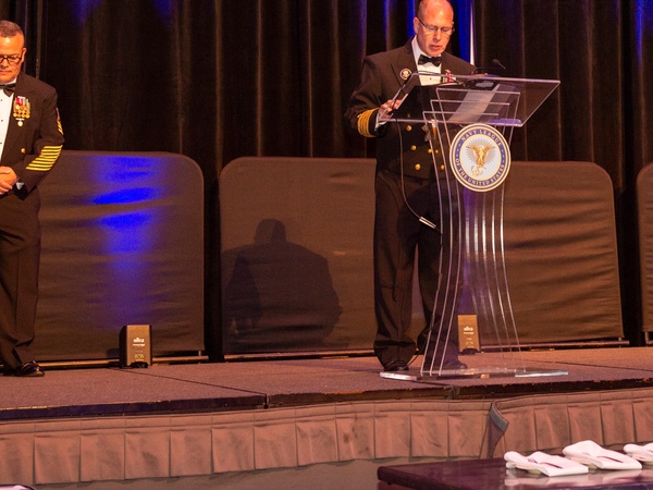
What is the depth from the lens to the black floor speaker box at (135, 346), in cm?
555.9
